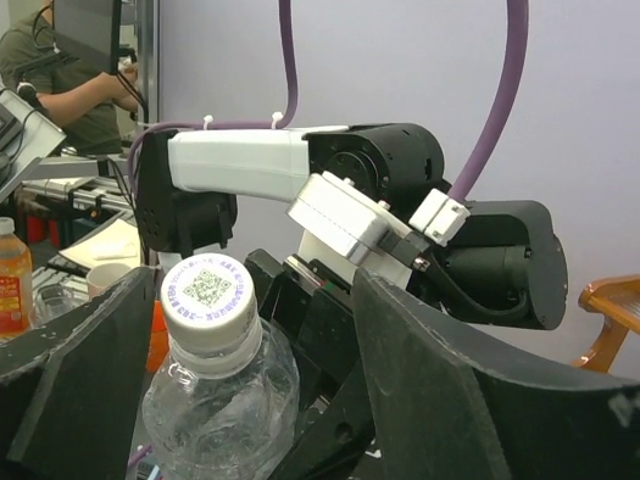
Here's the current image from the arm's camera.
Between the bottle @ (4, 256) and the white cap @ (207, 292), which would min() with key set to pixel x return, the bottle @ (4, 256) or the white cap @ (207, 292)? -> the bottle
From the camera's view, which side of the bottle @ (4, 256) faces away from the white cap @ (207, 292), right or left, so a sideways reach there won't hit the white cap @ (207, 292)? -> left
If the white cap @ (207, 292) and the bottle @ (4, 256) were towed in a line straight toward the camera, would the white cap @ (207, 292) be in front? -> yes
